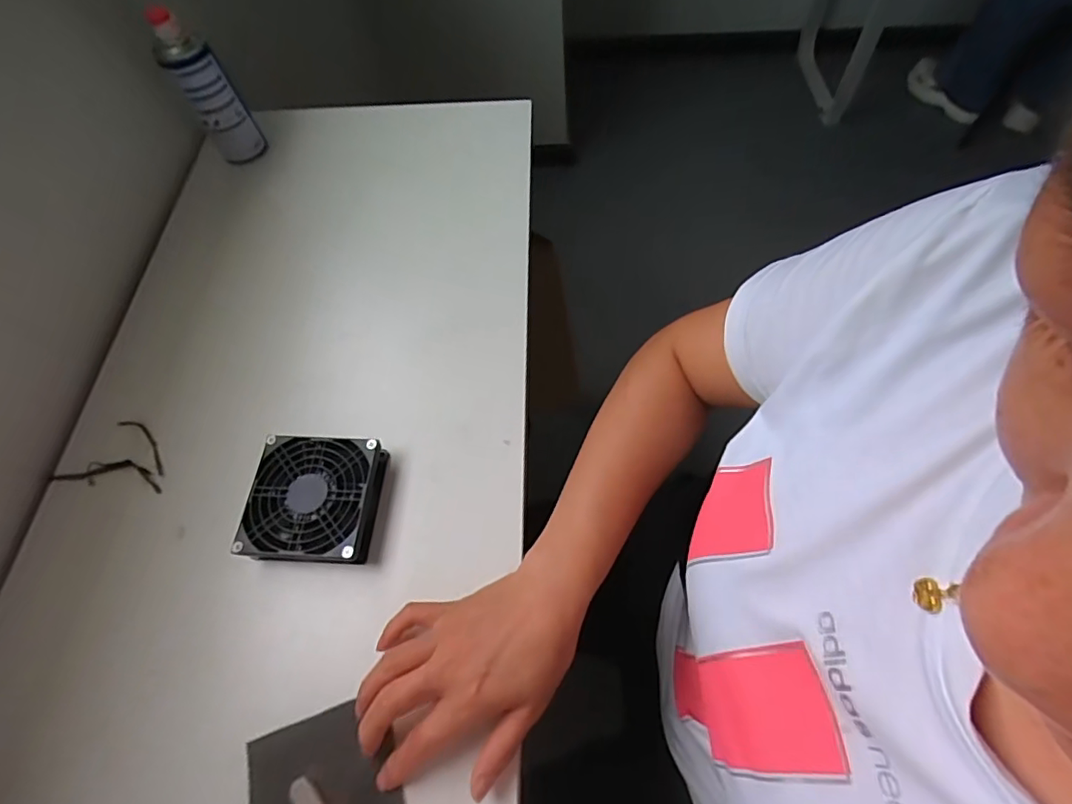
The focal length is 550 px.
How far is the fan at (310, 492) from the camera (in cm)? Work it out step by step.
Opposite edges: (231, 552), (387, 452)
True size ≈ 14.8 cm
Size in pixels = sqrt((387 - 231)^2 + (552 - 452)^2) = 185 px
Distance = focal length * true size / size in pixels = 550 * 14.8 / 185 = 44.0 cm
